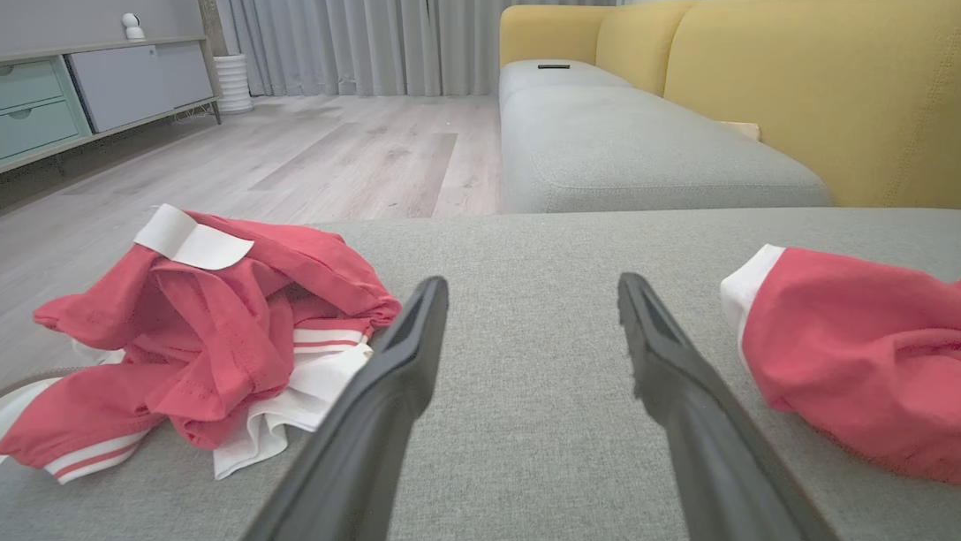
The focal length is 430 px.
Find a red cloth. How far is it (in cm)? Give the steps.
Position in the image: (936, 369)
Edges: (914, 475), (932, 278)
Apparent size = sqrt((932 - 914)**2 + (475 - 278)**2) = 198 px
Physical size ~ 10.5 cm
Distance = focal length * physical size / apparent size = 430 * 10.5 / 198 = 22.8 cm
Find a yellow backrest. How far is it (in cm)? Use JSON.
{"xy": [901, 80], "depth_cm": 68.5}
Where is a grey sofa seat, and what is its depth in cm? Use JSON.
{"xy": [535, 460], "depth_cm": 22.8}
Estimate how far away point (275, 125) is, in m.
2.665
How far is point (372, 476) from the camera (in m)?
0.062
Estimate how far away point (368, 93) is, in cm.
370.2
